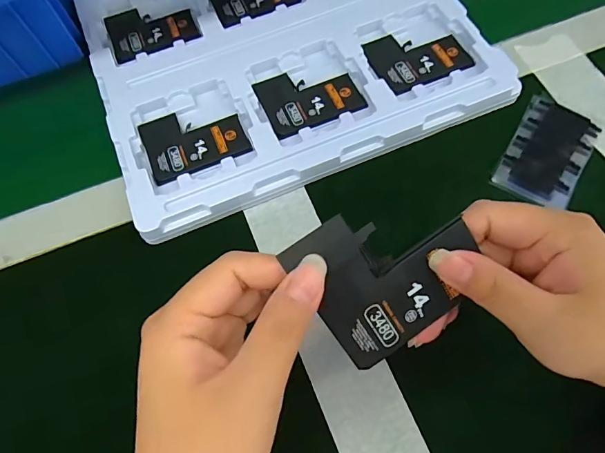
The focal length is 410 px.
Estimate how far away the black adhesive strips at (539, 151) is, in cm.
32.6
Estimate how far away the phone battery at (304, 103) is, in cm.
34.4
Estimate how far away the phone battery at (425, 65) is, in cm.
35.5
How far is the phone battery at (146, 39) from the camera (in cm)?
39.4
